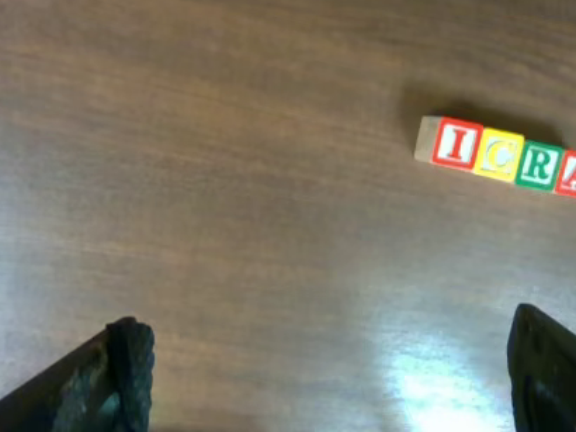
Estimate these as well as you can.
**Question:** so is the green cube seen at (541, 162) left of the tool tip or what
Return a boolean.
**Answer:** false

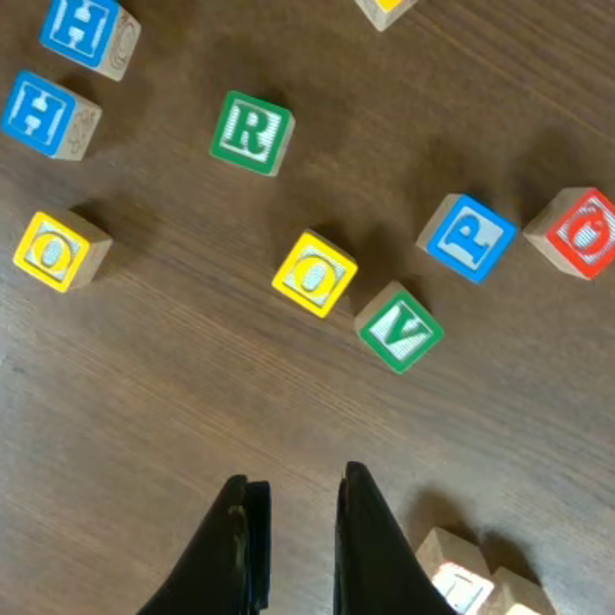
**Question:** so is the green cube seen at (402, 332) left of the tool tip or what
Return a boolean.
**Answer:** false

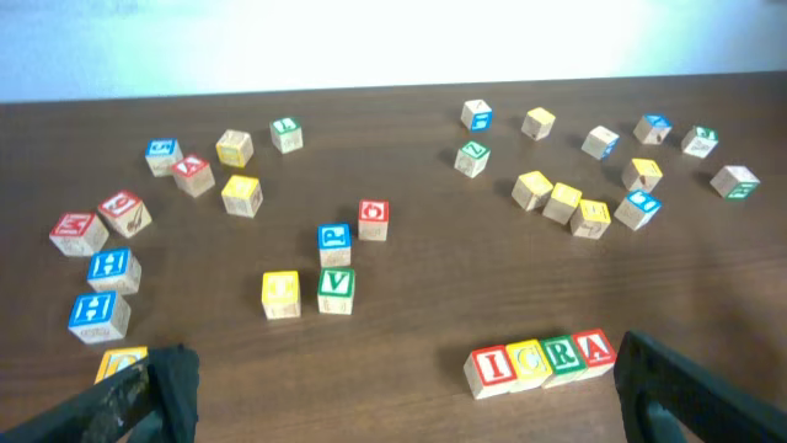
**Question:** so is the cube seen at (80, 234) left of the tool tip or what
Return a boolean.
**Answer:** true

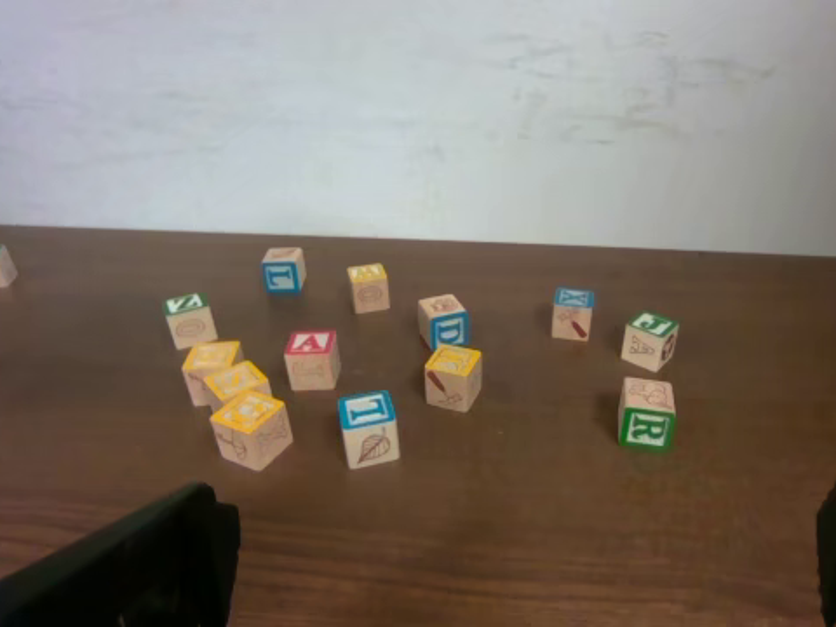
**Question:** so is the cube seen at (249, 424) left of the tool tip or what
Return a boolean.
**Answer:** true

